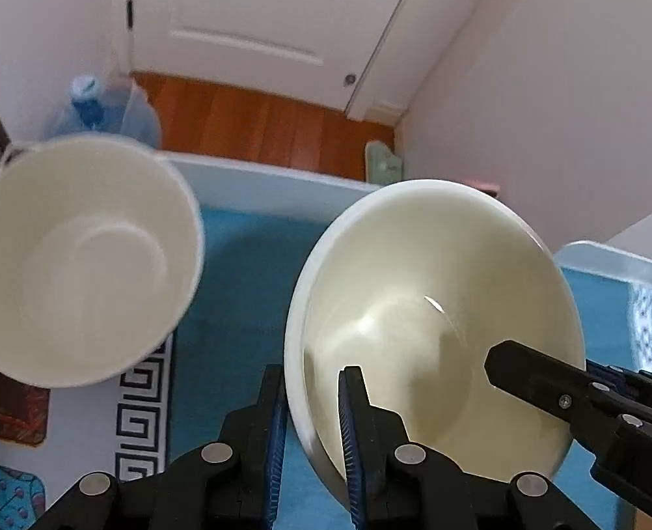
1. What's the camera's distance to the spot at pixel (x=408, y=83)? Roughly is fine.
1.09 m
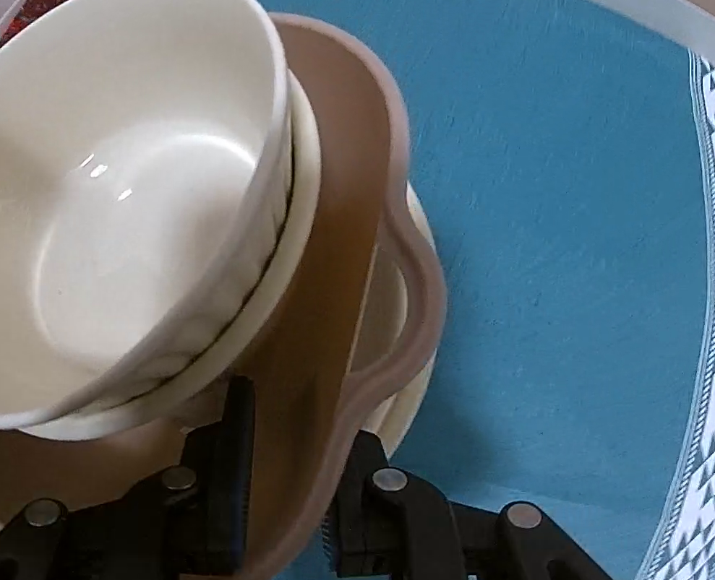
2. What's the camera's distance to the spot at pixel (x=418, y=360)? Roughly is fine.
0.09 m
